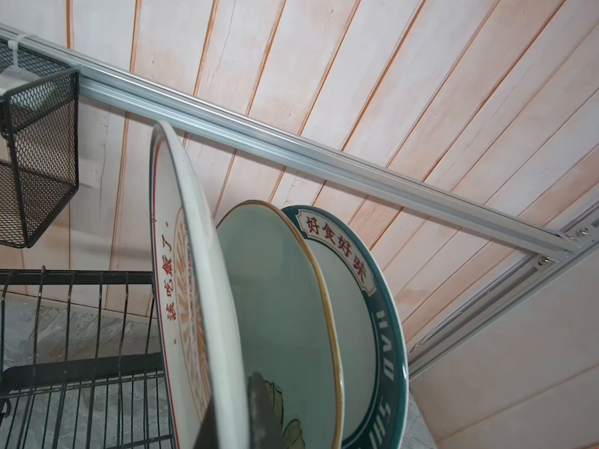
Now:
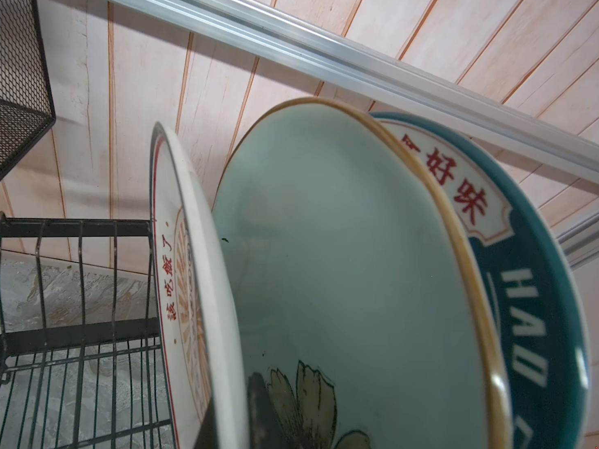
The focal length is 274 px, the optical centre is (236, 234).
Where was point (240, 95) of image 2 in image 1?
[224, 169]
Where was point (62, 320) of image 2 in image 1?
[60, 357]
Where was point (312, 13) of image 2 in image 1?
[277, 117]
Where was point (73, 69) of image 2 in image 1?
[93, 149]
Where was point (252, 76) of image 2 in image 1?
[233, 157]
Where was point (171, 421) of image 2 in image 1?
on the gripper
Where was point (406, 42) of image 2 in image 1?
[347, 137]
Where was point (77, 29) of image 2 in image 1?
[101, 122]
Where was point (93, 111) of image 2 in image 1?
[106, 178]
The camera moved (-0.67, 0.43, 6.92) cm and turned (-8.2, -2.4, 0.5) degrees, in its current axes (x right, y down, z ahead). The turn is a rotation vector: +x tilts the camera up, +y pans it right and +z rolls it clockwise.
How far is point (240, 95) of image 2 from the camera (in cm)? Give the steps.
In image 1: (224, 169)
Lens distortion: small, but non-square pixels can throw off triangulation
Depth by eye ~ 30.2 cm
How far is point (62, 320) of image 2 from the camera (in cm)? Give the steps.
In image 1: (60, 357)
Lens distortion: small, but non-square pixels can throw off triangulation
Depth by eye ~ 38.9 cm
